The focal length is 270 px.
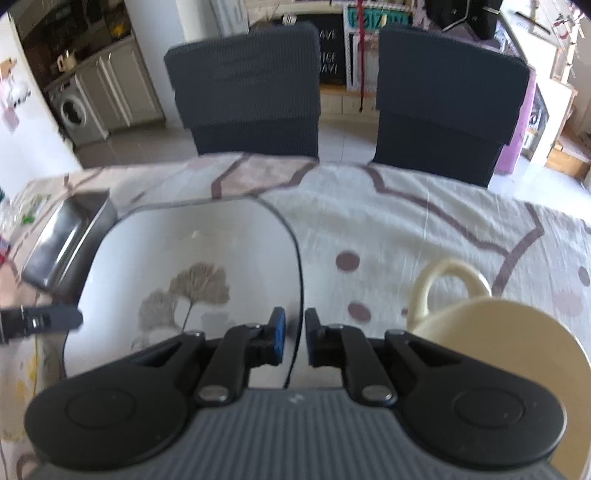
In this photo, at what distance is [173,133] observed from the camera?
6.329 feet

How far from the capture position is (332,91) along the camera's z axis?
1.584m

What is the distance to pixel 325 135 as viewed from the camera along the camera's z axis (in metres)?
1.651

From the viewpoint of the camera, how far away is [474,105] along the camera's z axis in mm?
550

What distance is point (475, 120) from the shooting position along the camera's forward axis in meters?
0.584

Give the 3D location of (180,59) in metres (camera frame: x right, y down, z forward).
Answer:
(-0.295, -0.494, 0.537)

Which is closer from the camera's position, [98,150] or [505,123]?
[505,123]

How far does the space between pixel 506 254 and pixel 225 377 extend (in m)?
0.284

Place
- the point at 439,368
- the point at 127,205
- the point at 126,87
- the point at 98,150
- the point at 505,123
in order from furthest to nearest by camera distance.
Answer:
the point at 98,150
the point at 126,87
the point at 505,123
the point at 127,205
the point at 439,368

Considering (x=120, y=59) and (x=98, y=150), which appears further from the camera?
(x=98, y=150)

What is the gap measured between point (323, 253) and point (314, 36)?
556 millimetres

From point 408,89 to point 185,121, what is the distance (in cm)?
63.6

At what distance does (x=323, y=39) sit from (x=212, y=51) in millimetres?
1205

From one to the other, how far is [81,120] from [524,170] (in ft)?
12.667

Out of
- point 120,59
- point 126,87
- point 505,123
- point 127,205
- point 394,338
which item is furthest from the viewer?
point 126,87

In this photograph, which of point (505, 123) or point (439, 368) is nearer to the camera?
point (439, 368)

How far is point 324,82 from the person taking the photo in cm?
160.6

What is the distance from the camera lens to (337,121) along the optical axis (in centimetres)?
174.2

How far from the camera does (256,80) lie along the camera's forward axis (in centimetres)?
59.8

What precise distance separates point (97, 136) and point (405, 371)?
3.159 meters

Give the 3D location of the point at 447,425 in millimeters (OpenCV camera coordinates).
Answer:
(31, 36, 41)

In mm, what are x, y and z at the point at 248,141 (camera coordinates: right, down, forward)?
(-137, -323, 759)

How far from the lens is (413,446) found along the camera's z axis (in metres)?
0.038
